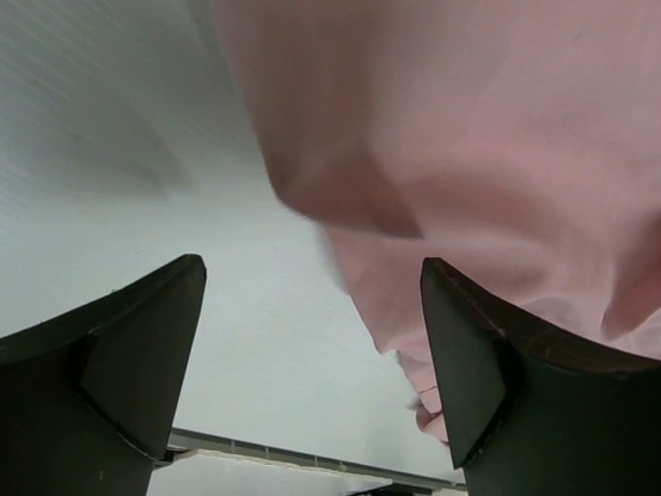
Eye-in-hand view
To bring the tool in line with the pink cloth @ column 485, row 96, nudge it right.
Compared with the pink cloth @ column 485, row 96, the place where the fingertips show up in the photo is lower.
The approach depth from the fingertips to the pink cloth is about 4.5 cm.
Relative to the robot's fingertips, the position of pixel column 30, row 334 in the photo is lower.
